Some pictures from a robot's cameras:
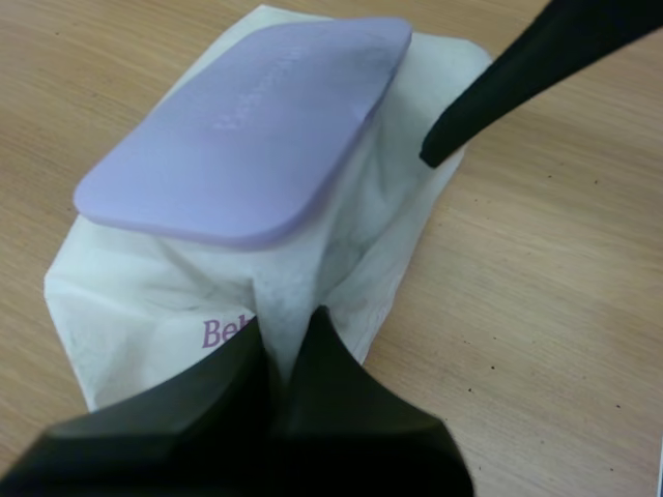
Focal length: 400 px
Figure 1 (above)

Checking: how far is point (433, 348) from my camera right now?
That's 170 mm.

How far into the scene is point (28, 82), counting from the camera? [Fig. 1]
Its depth is about 236 mm.

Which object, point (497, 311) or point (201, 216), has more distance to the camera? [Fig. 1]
point (497, 311)

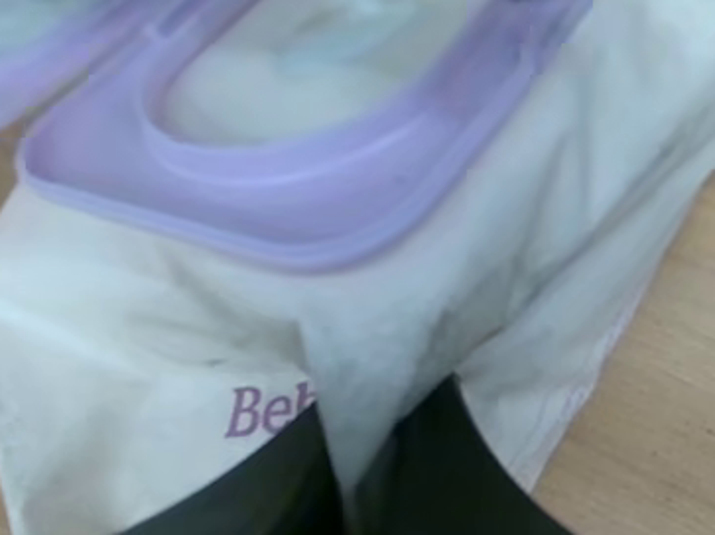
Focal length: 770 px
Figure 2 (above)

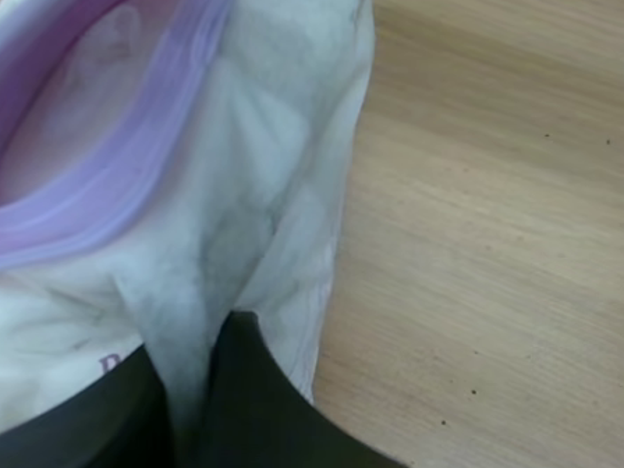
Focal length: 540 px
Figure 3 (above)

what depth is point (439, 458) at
About 163 mm.

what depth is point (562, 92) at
About 231 mm.

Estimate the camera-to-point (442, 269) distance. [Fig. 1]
Looks like 187 mm.

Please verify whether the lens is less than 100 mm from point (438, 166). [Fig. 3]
no

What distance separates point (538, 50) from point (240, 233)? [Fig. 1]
It's about 65 mm.

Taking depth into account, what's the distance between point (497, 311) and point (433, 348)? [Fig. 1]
Roughly 35 mm in a straight line.

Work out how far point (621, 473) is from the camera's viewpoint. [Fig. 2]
Roughly 160 mm from the viewpoint.

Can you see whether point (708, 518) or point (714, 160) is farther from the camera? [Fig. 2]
I think point (714, 160).

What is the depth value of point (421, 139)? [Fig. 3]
Maybe 215 mm.

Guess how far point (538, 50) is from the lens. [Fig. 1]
Somewhere near 68 mm.

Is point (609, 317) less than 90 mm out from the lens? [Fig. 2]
no

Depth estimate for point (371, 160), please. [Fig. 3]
209 mm.

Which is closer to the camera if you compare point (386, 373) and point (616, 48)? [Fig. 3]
Point (386, 373), by the look of it.

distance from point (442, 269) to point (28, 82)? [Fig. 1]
Roughly 260 mm in a straight line.

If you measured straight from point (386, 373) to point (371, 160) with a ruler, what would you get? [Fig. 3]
Just about 81 mm.

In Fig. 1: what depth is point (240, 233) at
About 86 mm.

